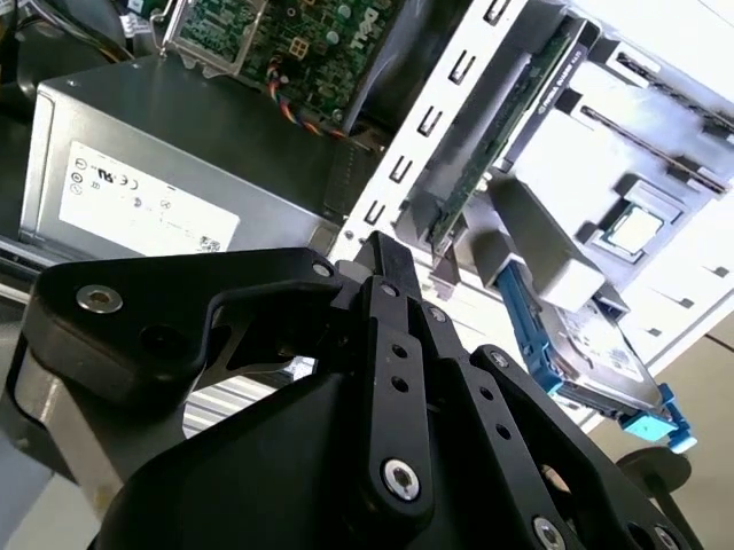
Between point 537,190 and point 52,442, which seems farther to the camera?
point 537,190

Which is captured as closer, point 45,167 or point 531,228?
point 45,167

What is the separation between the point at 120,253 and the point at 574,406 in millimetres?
475

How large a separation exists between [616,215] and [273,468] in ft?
1.272

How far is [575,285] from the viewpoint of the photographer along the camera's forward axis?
0.247 m

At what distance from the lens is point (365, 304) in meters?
0.110

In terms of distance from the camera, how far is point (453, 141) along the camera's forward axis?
347mm

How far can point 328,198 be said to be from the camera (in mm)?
233

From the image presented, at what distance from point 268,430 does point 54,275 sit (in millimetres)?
41

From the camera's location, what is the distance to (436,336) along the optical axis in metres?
0.113

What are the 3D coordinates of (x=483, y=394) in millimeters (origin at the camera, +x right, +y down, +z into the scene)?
(24, 25, 94)

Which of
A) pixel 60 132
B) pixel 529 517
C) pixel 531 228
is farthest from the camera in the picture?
pixel 531 228

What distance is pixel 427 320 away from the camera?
11.8 centimetres

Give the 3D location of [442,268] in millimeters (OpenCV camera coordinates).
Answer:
(48, -3, 287)

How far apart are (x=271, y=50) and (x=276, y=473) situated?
0.995 ft

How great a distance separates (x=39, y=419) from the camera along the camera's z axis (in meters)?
0.074

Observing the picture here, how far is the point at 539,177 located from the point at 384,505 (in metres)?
0.344

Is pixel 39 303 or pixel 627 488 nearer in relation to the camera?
pixel 39 303

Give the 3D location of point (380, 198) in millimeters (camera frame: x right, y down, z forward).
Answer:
(6, -32, 193)

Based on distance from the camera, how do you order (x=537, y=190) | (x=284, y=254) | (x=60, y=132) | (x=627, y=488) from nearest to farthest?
(x=627, y=488)
(x=284, y=254)
(x=60, y=132)
(x=537, y=190)

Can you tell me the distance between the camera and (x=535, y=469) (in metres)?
0.076

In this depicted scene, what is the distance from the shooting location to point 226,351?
9.5 cm

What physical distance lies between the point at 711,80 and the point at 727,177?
0.260 feet
